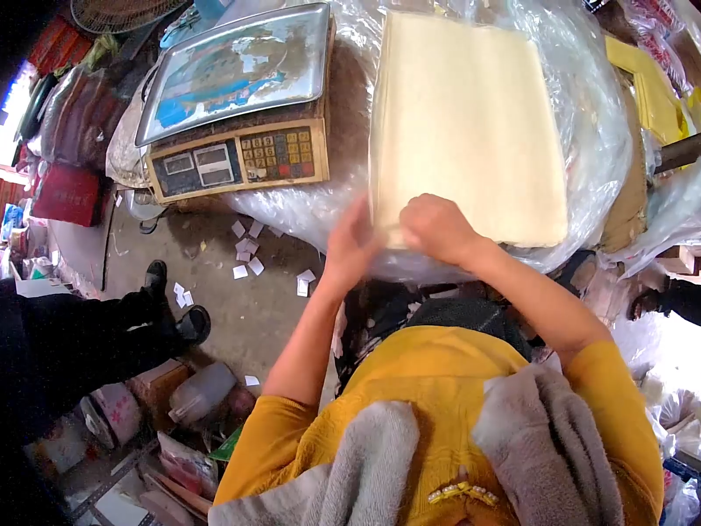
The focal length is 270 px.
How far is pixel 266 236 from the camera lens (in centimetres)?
87.7

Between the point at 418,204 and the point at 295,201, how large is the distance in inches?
7.30

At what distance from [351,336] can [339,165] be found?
0.935 feet

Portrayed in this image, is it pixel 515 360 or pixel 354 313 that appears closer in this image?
pixel 515 360

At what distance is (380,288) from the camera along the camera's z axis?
1.530 ft

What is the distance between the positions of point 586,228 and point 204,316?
1.17 m

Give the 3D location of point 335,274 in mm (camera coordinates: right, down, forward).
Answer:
(-19, 15, 354)

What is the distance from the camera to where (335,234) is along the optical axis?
1.188 ft

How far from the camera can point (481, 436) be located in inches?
6.99

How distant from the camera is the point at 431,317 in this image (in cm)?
43.4

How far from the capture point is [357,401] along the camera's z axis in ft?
0.82

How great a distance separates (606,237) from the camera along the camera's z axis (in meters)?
0.35

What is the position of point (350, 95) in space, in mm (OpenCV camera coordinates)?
(-8, -287, 403)

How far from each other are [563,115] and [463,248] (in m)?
0.39

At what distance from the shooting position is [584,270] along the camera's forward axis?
15.39 inches

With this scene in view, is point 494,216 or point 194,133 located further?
point 494,216

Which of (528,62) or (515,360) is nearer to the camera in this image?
(515,360)

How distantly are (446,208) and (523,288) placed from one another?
0.461 feet

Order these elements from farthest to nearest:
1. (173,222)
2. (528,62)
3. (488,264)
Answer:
(173,222), (528,62), (488,264)

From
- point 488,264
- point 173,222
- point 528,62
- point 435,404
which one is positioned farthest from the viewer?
point 173,222

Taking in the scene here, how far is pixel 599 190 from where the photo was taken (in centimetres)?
32.2

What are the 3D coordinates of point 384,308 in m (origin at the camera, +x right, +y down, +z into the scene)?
(0.059, 0.079, 0.462)

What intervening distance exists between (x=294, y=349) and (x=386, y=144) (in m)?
0.33
